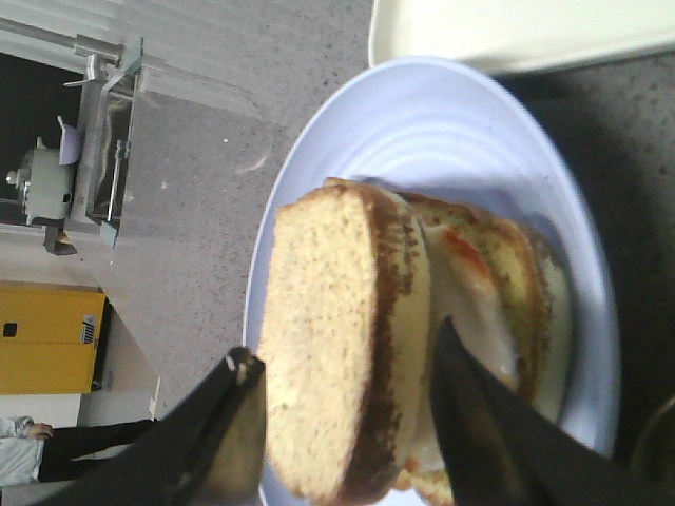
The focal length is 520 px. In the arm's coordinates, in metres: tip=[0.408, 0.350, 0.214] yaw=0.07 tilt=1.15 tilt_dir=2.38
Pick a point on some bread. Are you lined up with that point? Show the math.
Bread: pixel (345, 320)
Where the gripper would land if it went straight down: (525, 394)
Offset right in the image ≈ -0.027 m
Offset up in the image ≈ 0.021 m
Image right, in the arm's axes = (cos(yaw), sin(yaw)) = (cos(0.07), sin(0.07)) = (0.998, 0.070)
Image up, in the arm's axes = (-sin(yaw), cos(yaw)) = (-0.070, 0.998)
Move = offset right · image right + offset up · image up = -0.027 · (0.998, 0.070) + 0.021 · (-0.070, 0.998) = (-0.028, 0.019) m
New position = tip + move = (0.408, 0.350) + (-0.028, 0.019) = (0.380, 0.369) m
Distance to move = √((-0.028)² + 0.019²) = 0.034 m
Lined up (within 0.02 m)? 0.034 ≥ 0.02, so no
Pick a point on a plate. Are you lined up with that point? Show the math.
Plate: pixel (425, 125)
Where the gripper would land if it went straight down: (525, 394)
Offset right in the image ≈ -0.032 m
Offset up in the image ≈ 0.110 m
Image right, in the arm's axes = (cos(yaw), sin(yaw)) = (cos(0.07), sin(0.07)) = (0.998, 0.070)
Image up, in the arm's axes = (-sin(yaw), cos(yaw)) = (-0.070, 0.998)
Move = offset right · image right + offset up · image up = -0.032 · (0.998, 0.070) + 0.110 · (-0.070, 0.998) = (-0.040, 0.108) m
New position = tip + move = (0.408, 0.350) + (-0.040, 0.108) = (0.368, 0.458) m
Distance to move = √((-0.040)² + 0.108²) = 0.115 m
Lined up (within 0.02 m)? 0.115 ≥ 0.02, so no
